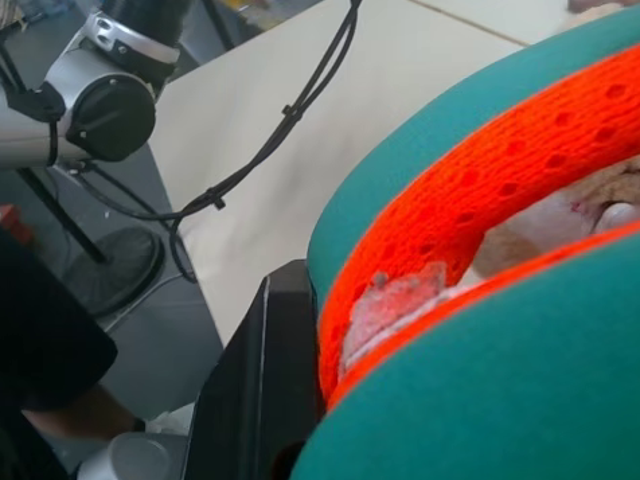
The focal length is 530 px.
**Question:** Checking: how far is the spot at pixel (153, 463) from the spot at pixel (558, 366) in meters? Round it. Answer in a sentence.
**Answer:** As the crow flies, the spot at pixel (153, 463) to the spot at pixel (558, 366) is 0.44 m.

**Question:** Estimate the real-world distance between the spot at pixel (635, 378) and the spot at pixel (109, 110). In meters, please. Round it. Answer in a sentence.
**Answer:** Measured point to point, the spot at pixel (635, 378) and the spot at pixel (109, 110) are 0.35 m apart.

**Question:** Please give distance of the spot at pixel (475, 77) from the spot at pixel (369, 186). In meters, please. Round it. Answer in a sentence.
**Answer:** A string stretched from the spot at pixel (475, 77) to the spot at pixel (369, 186) would measure 0.02 m.

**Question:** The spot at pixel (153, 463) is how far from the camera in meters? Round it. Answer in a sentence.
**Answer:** The distance between the lens and the spot at pixel (153, 463) is 0.43 m.

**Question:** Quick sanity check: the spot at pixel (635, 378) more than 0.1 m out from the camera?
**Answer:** no

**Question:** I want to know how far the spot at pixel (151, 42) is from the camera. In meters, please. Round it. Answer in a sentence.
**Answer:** In camera coordinates, the spot at pixel (151, 42) has a depth of 0.35 m.

